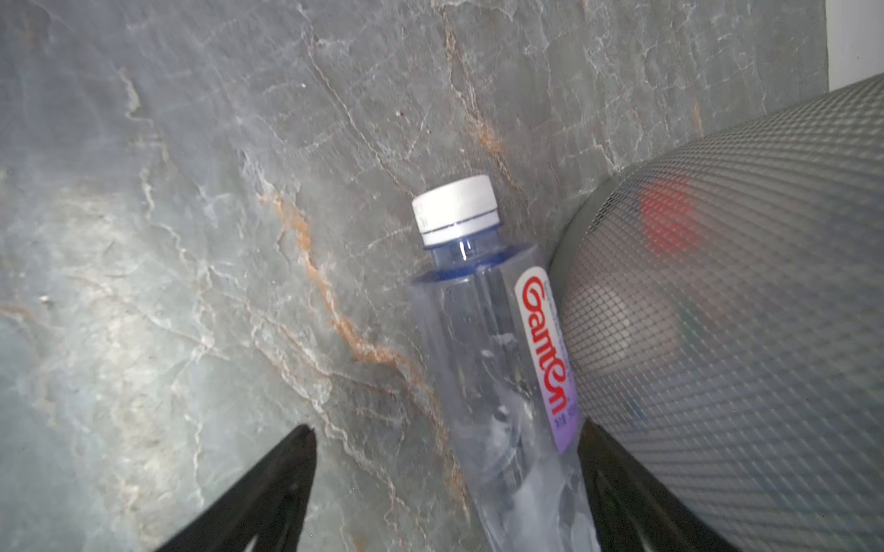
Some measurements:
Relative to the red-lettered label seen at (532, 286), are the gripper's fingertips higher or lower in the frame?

lower

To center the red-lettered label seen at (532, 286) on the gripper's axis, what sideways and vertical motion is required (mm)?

right by 31 and up by 34

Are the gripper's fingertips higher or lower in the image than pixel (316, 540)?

higher

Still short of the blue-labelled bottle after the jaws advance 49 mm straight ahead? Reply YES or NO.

NO

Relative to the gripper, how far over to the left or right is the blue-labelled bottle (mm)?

right by 14

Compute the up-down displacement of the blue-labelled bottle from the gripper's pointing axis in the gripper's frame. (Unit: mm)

up by 27

